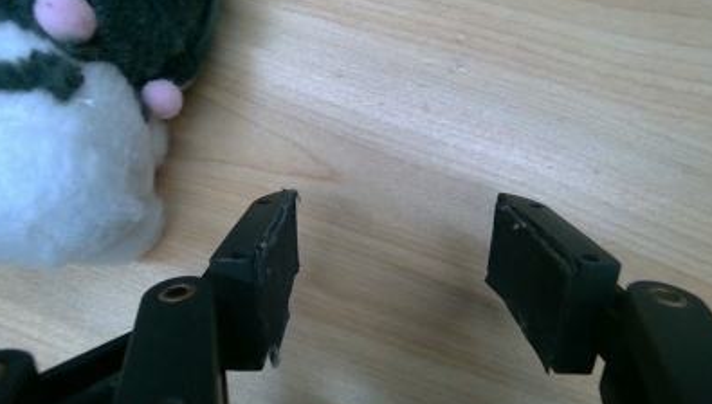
camera-to-plush toy located at 62,154 distance: 7.8 cm
sensor-to-point at 437,211 distance: 11.8 cm
estimated depth of the point at 628,112: 12.2 cm
the point at 163,35 depth: 9.9 cm
viewer distance to the point at 574,157: 12.0 cm
